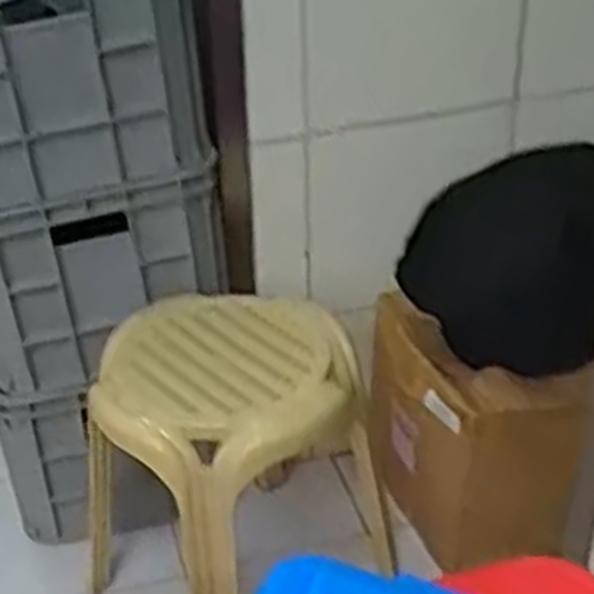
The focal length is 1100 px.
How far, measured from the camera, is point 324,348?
132.9 centimetres

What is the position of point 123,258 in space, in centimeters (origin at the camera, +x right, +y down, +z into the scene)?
(-22.9, -5.1, 144.7)

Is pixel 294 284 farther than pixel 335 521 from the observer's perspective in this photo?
No

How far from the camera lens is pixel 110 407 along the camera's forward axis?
1.308 metres

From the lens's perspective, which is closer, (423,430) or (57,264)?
(57,264)

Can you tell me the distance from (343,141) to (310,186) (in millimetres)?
77

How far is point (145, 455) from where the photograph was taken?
4.320 feet

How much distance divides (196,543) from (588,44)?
0.863 m

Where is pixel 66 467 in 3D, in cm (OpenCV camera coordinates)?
(-34.7, 25.6, 162.5)

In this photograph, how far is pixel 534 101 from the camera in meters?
1.607

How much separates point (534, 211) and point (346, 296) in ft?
1.093

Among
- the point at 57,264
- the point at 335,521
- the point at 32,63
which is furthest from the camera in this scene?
the point at 335,521

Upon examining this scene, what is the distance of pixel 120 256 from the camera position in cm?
144.6

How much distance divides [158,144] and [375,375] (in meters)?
0.513

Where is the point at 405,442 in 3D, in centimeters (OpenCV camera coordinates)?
(15.8, 21.2, 160.5)

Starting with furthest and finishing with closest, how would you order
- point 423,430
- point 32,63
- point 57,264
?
point 423,430
point 57,264
point 32,63

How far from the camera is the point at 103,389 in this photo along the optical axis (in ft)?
4.342

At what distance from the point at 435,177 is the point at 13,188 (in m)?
0.620

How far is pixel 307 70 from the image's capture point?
4.918 ft

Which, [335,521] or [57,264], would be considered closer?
[57,264]

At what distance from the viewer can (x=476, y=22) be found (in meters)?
1.537

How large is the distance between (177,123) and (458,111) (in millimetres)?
427

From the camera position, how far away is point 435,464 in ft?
5.078
